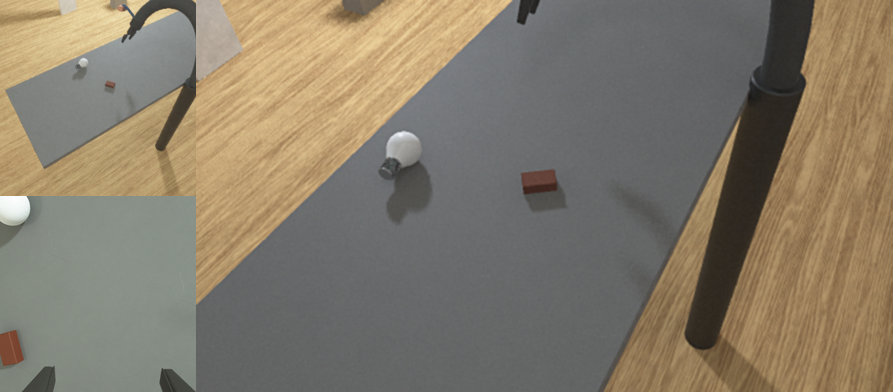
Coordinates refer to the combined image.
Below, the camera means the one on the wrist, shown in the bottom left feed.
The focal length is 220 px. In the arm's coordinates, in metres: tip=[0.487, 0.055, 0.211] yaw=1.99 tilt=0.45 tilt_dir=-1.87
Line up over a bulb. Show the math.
Bulb: at (5, 207)
Going straight down, the gripper lands at: (140, 326)
Gap right in the image ≈ -0.175 m
Gap up in the image ≈ 0.153 m
Image right, in the arm's axes = (cos(yaw), sin(yaw)) = (cos(1.99), sin(1.99)) = (-0.407, 0.913)
Image up, in the arm's axes = (-sin(yaw), cos(yaw)) = (-0.913, -0.407)
Move = gap right · image right + gap up · image up = -0.175 · (-0.407, 0.913) + 0.153 · (-0.913, -0.407) = (-0.068, -0.222) m
Target = tip + move = (0.487, 0.055) + (-0.068, -0.222) = (0.419, -0.167) m
Distance to move = √((-0.068)² + (-0.222)²) = 0.232 m
Lined up before the move (within 0.02 m)? 0.232 ≥ 0.02, so no
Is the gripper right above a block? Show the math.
Block: at (9, 348)
Going straight down, the gripper lands at: (140, 326)
Gap right in the image ≈ -0.198 m
Gap up in the image ≈ -0.050 m
Image right, in the arm's axes = (cos(yaw), sin(yaw)) = (cos(1.99), sin(1.99)) = (-0.407, 0.913)
Image up, in the arm's axes = (-sin(yaw), cos(yaw)) = (-0.913, -0.407)
Move = gap right · image right + gap up · image up = -0.198 · (-0.407, 0.913) + (-0.050) · (-0.913, -0.407) = (0.126, -0.160) m
Target = tip + move = (0.487, 0.055) + (0.126, -0.160) = (0.613, -0.105) m
Distance to move = √(0.126² + (-0.160)²) = 0.204 m
Lined up (within 0.02 m)? 0.204 ≥ 0.02, so no
